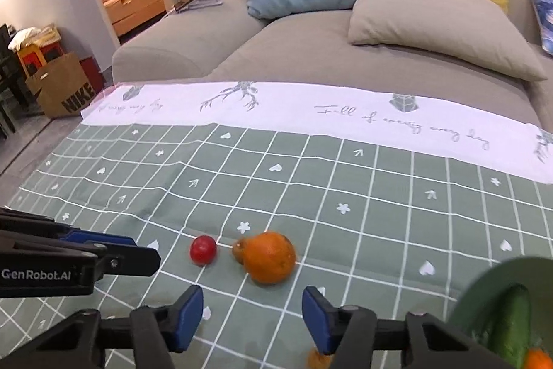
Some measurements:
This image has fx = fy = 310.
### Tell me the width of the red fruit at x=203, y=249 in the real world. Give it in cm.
That'd be about 3 centimeters.

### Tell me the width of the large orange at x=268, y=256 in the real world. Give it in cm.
That'd be about 4 centimeters.

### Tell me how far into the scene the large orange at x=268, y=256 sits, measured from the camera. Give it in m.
Roughly 0.26 meters from the viewpoint.

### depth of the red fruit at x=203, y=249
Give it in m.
Estimated at 0.30 meters.

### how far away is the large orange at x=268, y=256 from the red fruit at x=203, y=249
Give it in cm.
Somewhere around 7 centimeters.

